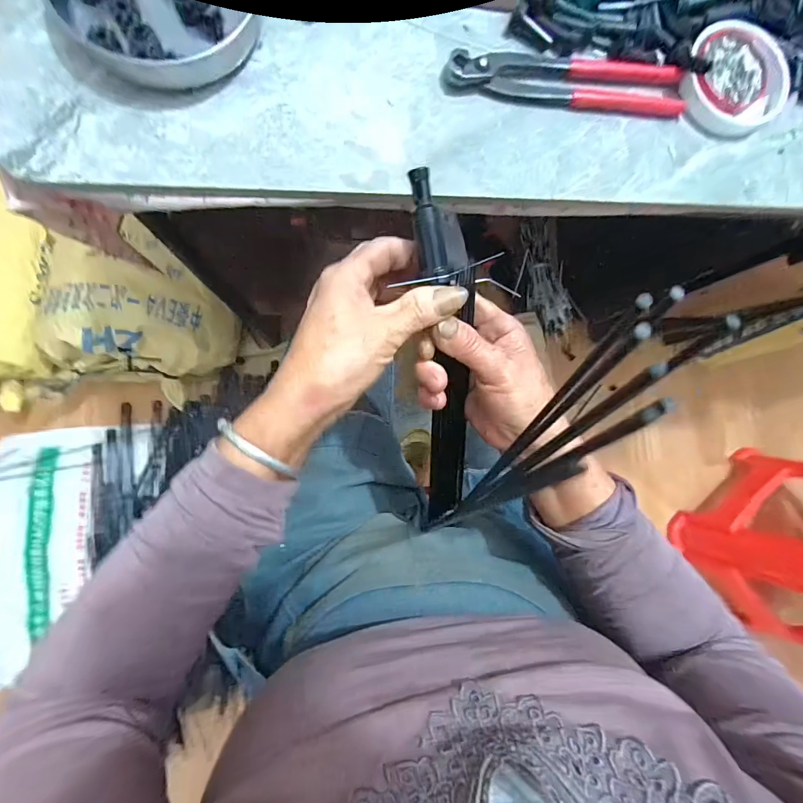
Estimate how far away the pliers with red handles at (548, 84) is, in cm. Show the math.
Edges: (441, 73), (680, 98)
Real span ~ 19.5 cm
Apparent span = sqrt((680 - 441)**2 + (98 - 73)**2) = 240 px
Focal length ~ 380 px
Distance = focal length * real span / apparent span = 380 * 19.5 / 240 = 30.9 cm
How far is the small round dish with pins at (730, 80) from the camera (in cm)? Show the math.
Edges: (734, 19), (734, 139)
Real span ~ 10.1 cm
Apparent span = 139 - 19 = 120 px
Distance = focal length * real span / apparent span = 380 * 10.1 / 120 = 32.0 cm
